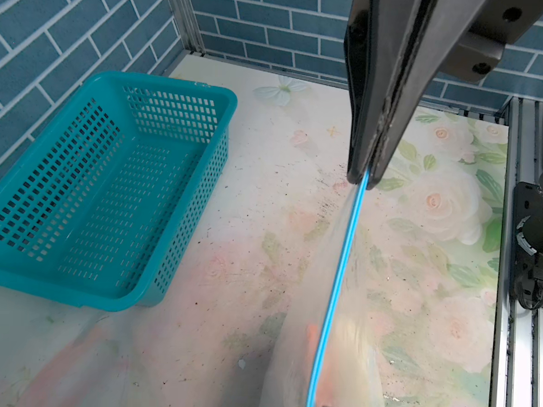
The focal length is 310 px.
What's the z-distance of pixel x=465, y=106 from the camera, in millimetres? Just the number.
649
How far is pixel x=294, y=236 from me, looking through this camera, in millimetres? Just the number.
482
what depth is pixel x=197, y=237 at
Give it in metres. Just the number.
0.504
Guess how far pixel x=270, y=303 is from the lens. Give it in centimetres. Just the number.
42.8
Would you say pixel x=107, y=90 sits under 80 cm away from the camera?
Yes.
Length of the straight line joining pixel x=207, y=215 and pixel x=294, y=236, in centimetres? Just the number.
15.0
